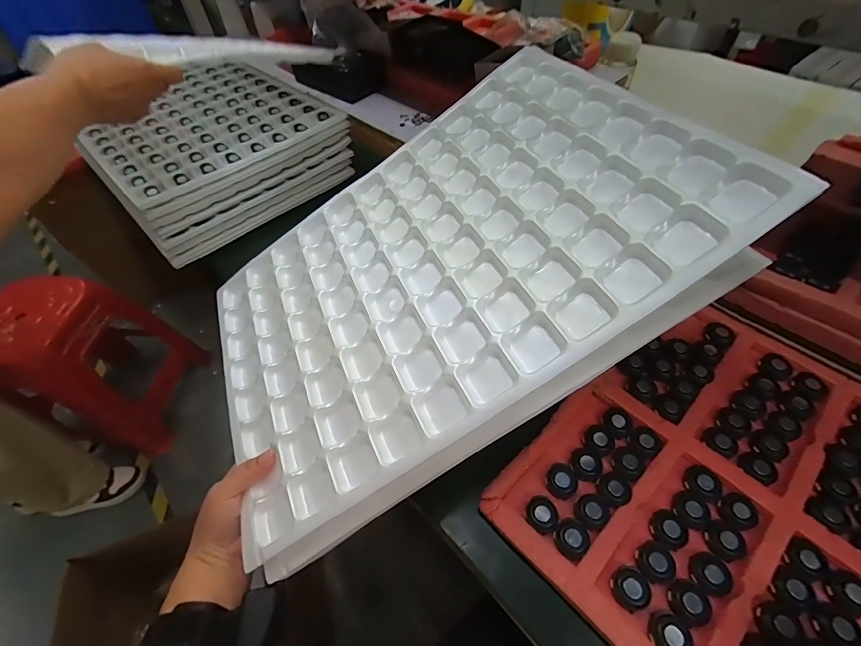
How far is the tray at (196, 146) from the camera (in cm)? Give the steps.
Edge pixels: (78, 144), (347, 122)
Physical size ≈ 47.8 cm
Apparent size = √((347 − 78)² + (144 − 122)²) = 270 px
Focal length ≈ 380 px
Distance = focal length × physical size / apparent size = 380 × 47.8 / 270 = 67.3 cm
